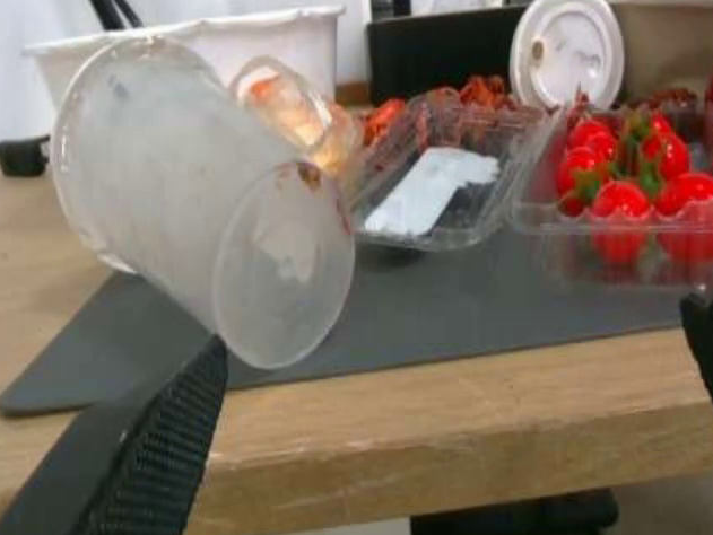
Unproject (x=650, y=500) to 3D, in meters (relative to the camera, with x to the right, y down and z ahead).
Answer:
(0.653, 0.389, 1.156)

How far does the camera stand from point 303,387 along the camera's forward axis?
0.190 meters

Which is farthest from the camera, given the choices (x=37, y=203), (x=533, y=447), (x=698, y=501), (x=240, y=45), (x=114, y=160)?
(x=698, y=501)

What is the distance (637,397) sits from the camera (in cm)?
15.9

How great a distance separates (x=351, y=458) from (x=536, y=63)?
335 millimetres

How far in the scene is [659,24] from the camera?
392mm

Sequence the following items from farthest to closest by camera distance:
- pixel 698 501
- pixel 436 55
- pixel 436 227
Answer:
pixel 698 501 > pixel 436 55 > pixel 436 227

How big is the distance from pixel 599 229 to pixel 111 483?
0.170m

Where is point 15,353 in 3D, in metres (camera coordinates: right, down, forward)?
(-0.143, 0.028, 0.245)

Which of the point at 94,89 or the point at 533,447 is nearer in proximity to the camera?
the point at 533,447

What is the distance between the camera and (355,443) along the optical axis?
16.2cm

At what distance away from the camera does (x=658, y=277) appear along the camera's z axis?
20.0 centimetres

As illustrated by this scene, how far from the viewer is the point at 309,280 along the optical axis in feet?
0.644

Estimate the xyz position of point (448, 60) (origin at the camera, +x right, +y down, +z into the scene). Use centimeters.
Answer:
(11.1, -18.4, 65.5)

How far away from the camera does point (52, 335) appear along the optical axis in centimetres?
25.5

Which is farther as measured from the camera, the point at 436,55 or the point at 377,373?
the point at 436,55

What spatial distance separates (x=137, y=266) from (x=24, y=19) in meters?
0.671

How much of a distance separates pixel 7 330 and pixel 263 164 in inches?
6.35

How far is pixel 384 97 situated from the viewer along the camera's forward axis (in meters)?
0.668

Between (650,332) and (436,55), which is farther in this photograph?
(436,55)

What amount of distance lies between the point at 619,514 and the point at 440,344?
1.147m

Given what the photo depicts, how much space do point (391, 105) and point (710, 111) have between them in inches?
8.19

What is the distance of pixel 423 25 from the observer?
0.642m
